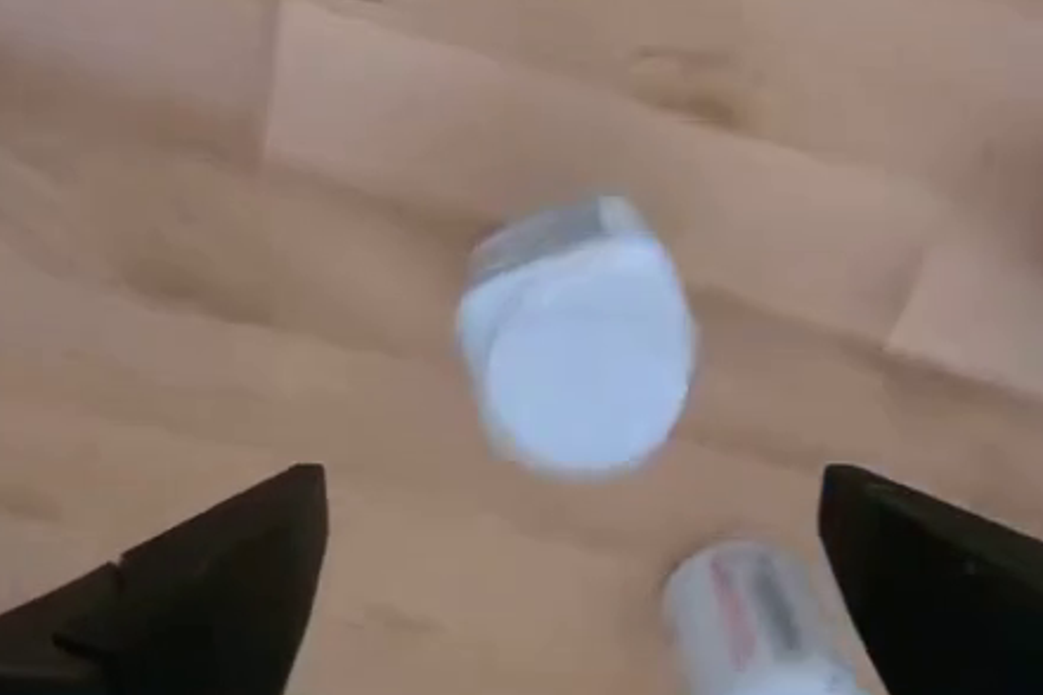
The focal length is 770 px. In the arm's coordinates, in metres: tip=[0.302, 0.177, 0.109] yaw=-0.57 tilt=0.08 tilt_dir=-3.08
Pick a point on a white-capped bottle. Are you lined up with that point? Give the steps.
White-capped bottle: pixel (575, 358)
Spot straight below the gripper: (580, 376)
Error right in the image ~ -0.001 m
Error up in the image ~ 0.003 m
Image right, in the arm's axes = (cos(yaw), sin(yaw)) = (cos(-0.57), sin(-0.57)) = (0.842, -0.540)
Image up, in the arm's axes = (-sin(yaw), cos(yaw)) = (0.540, 0.842)
Move = error right * image right + error up * image up = -0.001 * (0.842, -0.540) + 0.003 * (0.540, 0.842) = (0.001, 0.003) m
Goal = tip + move = (0.302, 0.177) + (0.001, 0.003) = (0.303, 0.180) m
Distance to move = sqrt(0.001**2 + 0.003**2) = 0.003 m
Lined up (within 0.02 m)? 0.003 < 0.02, so yes
